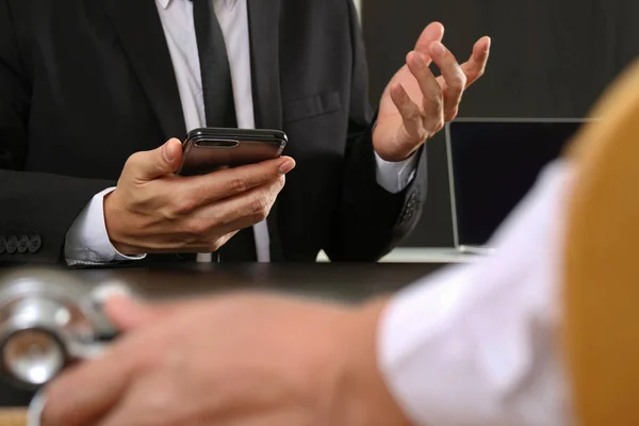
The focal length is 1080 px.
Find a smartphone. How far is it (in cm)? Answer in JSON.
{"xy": [228, 148], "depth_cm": 98.4}
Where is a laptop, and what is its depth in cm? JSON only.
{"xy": [496, 169], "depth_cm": 157.4}
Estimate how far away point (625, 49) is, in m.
1.872
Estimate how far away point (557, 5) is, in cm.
186.6
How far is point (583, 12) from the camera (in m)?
1.865
